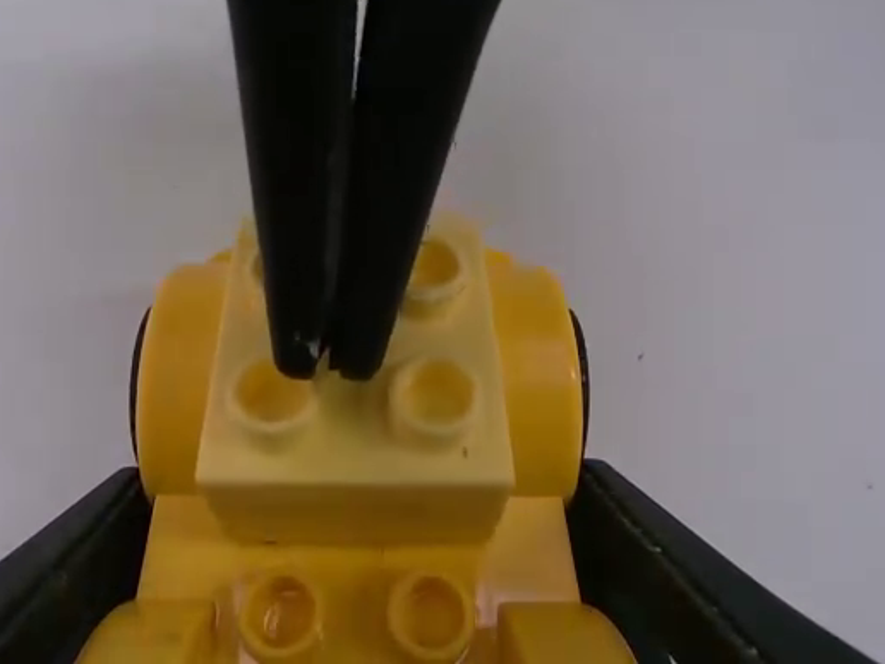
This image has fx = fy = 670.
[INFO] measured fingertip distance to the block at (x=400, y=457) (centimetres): 3
